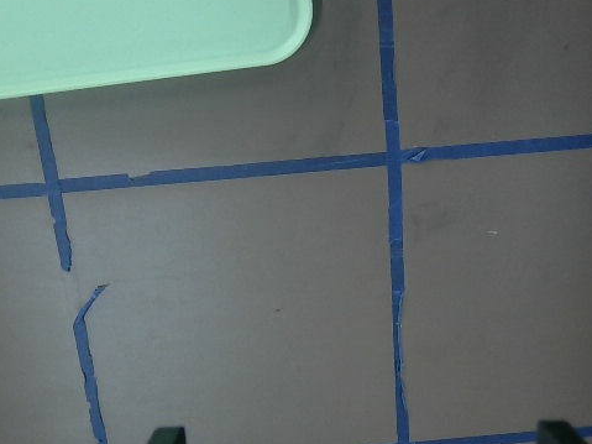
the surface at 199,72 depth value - 38.3 centimetres
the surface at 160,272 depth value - 42.8 centimetres
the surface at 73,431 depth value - 46.0 centimetres
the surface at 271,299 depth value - 43.4 centimetres
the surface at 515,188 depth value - 41.3 centimetres
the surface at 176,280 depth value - 43.0 centimetres
